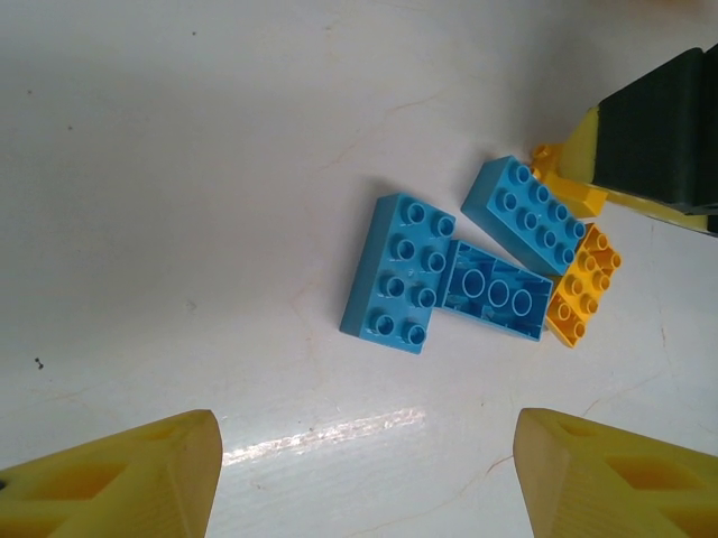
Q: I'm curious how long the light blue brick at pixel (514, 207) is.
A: 6.6 centimetres, roughly.
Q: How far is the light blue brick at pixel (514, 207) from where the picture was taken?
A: It's about 20.9 centimetres away.
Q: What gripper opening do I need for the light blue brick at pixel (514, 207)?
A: Around 3.5 centimetres, I'd say.
